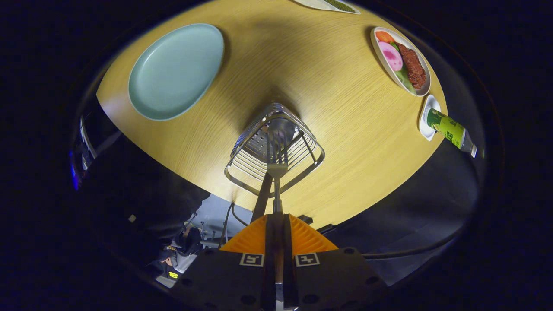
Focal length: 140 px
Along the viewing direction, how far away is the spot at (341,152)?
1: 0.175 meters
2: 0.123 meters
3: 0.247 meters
3
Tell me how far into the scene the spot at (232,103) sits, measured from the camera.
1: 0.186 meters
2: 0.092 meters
1
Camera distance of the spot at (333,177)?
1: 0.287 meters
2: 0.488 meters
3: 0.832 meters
1
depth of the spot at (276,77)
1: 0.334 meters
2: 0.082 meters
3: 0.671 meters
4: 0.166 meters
4
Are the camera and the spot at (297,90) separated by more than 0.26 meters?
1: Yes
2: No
2
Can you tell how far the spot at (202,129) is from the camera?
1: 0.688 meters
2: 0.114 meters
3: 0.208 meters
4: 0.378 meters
3
